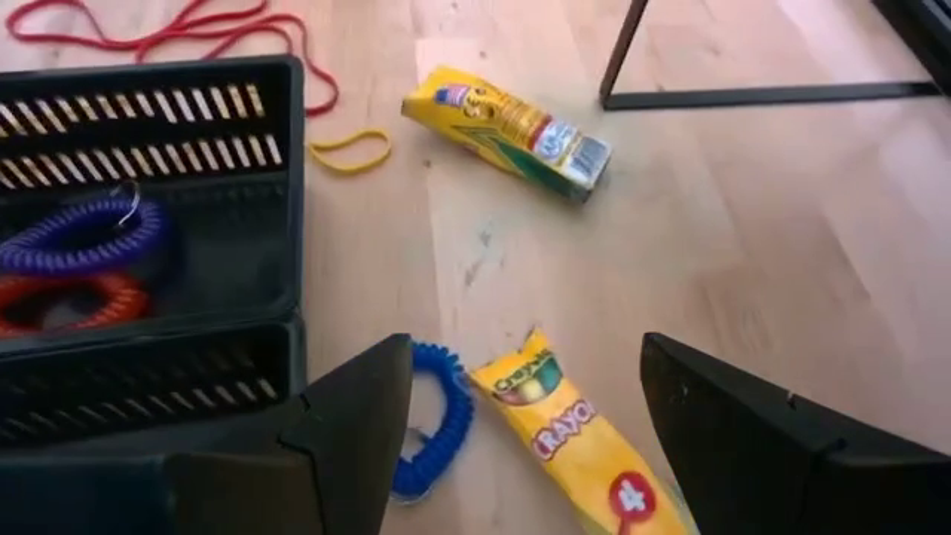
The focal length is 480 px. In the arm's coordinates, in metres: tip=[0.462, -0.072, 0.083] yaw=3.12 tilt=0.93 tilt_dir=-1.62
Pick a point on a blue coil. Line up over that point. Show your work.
Blue coil: pixel (433, 416)
Going straight down, the gripper lands at: (504, 416)
Error right in the image ≈ -0.024 m
Error up in the image ≈ 0.005 m
Image right, in the arm's axes = (cos(yaw), sin(yaw)) = (cos(3.12), sin(3.12)) = (-1.000, 0.022)
Image up, in the arm's axes = (-sin(yaw), cos(yaw)) = (-0.022, -1.000)
Move = error right × image right + error up × image up = -0.024 × (-1.000, 0.022) + 0.005 × (-0.022, -1.000) = (0.024, -0.006) m
Goal = tip + move = (0.462, -0.072) + (0.024, -0.006) = (0.486, -0.078) m
Length of the move = √(0.024² + (-0.006)²) = 0.025 m
Already lined up (within 0.02 m)? 0.025 ≥ 0.02, so no
